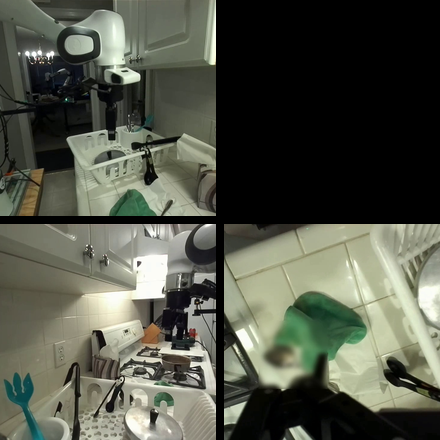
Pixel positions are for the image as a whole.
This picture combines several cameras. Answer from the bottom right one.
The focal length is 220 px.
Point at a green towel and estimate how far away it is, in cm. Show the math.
Pixel: (334, 320)
Endpoints: (290, 306), (338, 348)
Size in the image = √((338 - 290)² + (348 - 306)²) = 64 px
Physical size ≈ 11.1 cm
Depth = focal length × physical size / size in the image = 220 × 11.1 / 64 = 38.2 cm
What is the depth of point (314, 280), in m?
0.386
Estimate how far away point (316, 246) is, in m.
0.368
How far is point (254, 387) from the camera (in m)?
0.439
